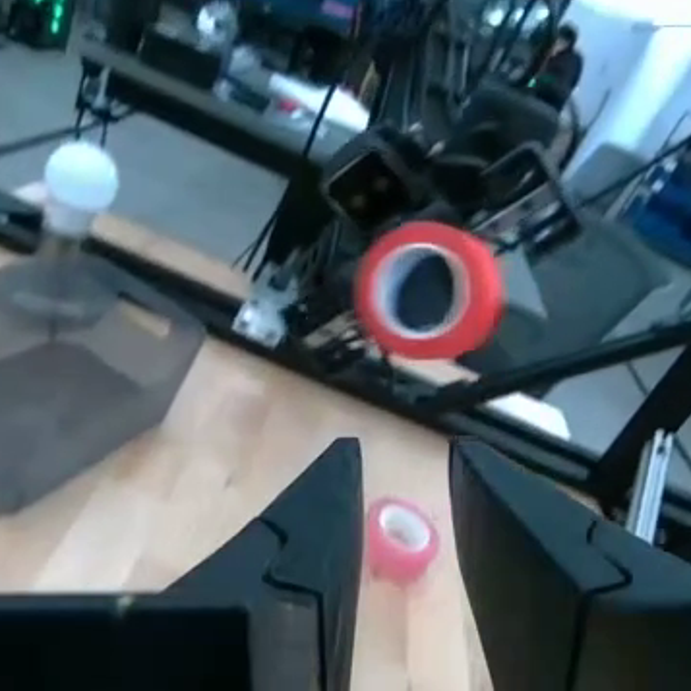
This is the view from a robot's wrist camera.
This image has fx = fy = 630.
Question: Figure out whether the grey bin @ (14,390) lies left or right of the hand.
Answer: left

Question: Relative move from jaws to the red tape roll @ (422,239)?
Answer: 2.4 cm to the right; 0.6 cm up; 18.3 cm forward

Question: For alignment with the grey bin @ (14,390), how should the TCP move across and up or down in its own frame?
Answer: 25.6 cm to the left; 13.1 cm down

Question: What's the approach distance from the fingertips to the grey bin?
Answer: 32.7 cm

